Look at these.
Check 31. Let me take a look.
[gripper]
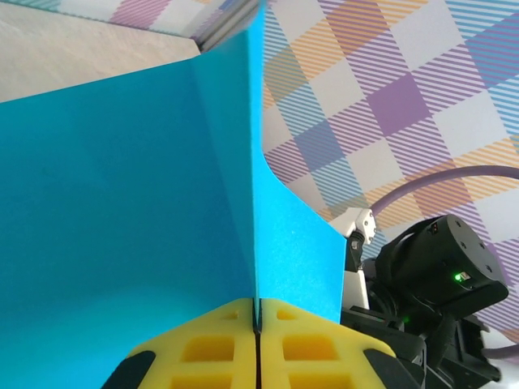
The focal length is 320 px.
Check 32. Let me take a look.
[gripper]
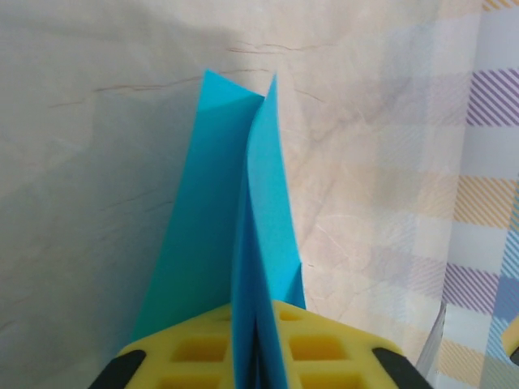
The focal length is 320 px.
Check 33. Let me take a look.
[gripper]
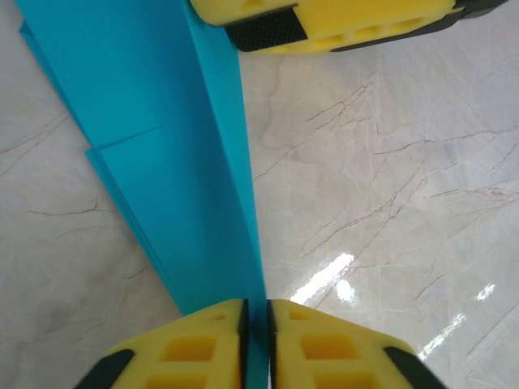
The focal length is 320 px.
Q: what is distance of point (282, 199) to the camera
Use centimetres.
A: ~11.1 cm.
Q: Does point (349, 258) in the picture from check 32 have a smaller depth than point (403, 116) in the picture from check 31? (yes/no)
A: Yes.
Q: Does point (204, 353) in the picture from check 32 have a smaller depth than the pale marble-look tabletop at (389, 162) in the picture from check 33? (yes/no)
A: Yes.
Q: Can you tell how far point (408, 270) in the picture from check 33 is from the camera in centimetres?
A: ~12.9 cm.
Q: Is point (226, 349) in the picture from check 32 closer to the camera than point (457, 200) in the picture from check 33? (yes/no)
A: Yes.
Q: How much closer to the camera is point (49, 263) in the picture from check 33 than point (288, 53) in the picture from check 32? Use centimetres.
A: 3.8 cm.
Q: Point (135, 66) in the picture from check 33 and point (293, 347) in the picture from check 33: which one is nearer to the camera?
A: Point (293, 347) in the picture from check 33.
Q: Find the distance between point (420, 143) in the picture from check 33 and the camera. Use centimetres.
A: ~13.5 cm.
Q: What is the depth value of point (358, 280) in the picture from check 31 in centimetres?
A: ~21.1 cm.
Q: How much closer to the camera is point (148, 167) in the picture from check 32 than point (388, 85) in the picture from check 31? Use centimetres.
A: 51.6 cm.
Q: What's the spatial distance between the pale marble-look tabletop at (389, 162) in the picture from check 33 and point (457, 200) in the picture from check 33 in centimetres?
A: ~4.1 cm.
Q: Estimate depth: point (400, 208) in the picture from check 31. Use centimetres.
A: ~65.0 cm.
